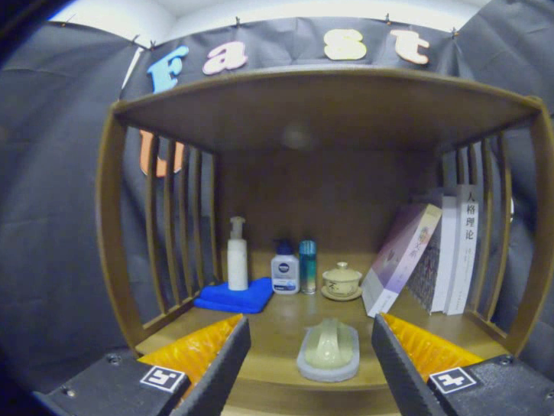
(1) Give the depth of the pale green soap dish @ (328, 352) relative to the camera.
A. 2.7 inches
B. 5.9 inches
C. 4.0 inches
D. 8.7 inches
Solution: D.
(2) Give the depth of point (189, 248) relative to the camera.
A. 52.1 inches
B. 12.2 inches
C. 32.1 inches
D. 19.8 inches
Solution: D.
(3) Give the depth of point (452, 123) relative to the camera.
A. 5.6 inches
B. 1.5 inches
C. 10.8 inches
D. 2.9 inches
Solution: C.
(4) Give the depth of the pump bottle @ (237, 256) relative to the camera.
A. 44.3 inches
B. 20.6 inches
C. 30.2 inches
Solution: B.
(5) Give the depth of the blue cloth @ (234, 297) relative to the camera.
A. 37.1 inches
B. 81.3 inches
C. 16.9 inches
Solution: C.
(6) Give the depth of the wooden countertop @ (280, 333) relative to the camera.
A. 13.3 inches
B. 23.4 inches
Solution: A.
